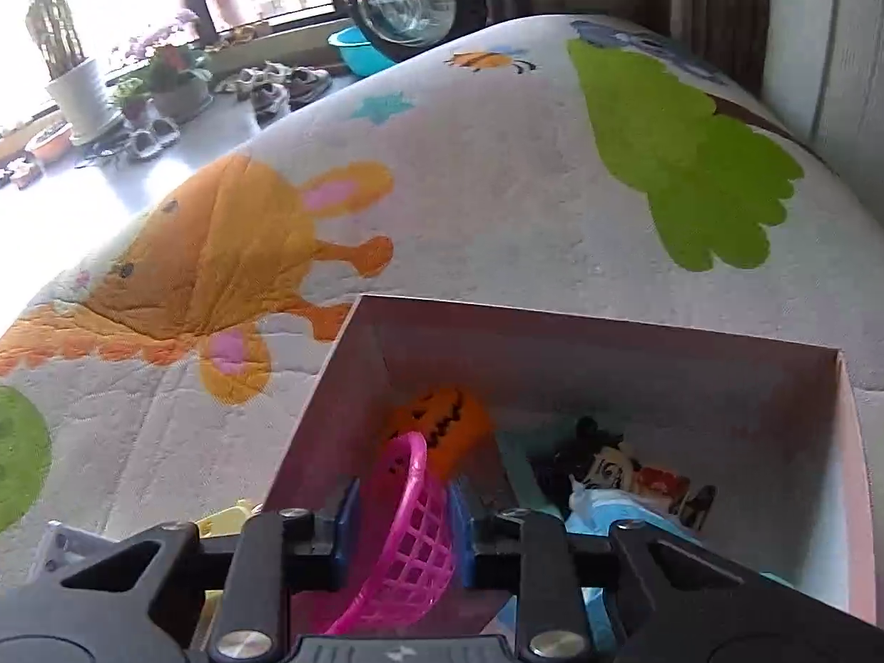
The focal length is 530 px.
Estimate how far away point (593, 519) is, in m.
0.15
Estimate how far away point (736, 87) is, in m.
0.37
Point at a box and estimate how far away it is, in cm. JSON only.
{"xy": [851, 452], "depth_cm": 13.2}
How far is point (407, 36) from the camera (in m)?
1.44
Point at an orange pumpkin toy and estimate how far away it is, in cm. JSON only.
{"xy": [441, 427], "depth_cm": 20.8}
